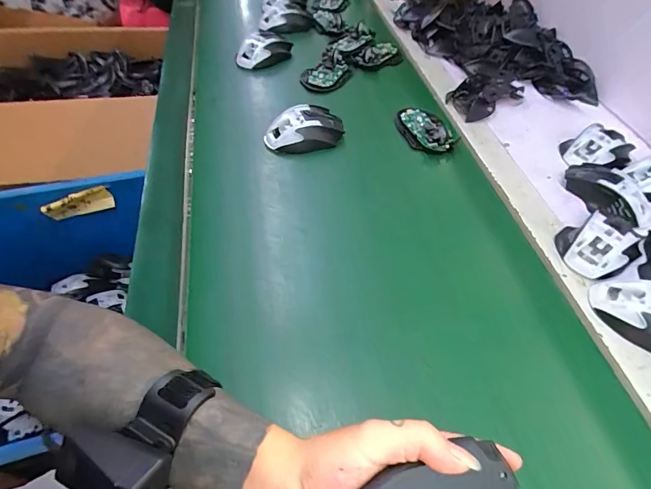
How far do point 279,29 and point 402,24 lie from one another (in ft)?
0.910

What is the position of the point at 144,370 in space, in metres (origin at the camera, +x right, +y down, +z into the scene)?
(-0.128, 0.089, 0.270)

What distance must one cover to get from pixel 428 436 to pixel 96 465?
18.6cm

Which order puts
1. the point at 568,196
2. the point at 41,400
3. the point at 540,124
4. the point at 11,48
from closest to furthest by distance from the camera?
the point at 41,400, the point at 568,196, the point at 540,124, the point at 11,48

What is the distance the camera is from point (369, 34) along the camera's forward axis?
773mm

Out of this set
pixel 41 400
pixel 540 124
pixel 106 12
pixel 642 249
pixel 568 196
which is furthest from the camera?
pixel 106 12

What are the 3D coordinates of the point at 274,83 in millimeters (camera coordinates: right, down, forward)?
(-91, -286, 681)

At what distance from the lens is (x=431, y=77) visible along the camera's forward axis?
721 mm

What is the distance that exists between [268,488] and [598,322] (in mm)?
366

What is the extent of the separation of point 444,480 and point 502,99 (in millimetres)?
627

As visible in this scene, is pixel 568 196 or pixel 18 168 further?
pixel 18 168

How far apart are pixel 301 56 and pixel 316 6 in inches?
10.85

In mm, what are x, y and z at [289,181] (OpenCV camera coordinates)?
(-49, -85, 514)

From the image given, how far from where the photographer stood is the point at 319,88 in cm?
64.7

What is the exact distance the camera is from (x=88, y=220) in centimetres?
77.4

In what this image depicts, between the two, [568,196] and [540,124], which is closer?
[568,196]

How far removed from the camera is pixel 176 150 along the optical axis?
19.62 inches

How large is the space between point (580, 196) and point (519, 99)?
0.241 meters

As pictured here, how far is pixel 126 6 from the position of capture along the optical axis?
1338 mm

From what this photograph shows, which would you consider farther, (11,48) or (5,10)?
(5,10)

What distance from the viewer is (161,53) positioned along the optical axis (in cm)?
106.2

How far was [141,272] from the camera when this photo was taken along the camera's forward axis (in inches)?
16.46

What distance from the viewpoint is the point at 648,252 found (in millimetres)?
470
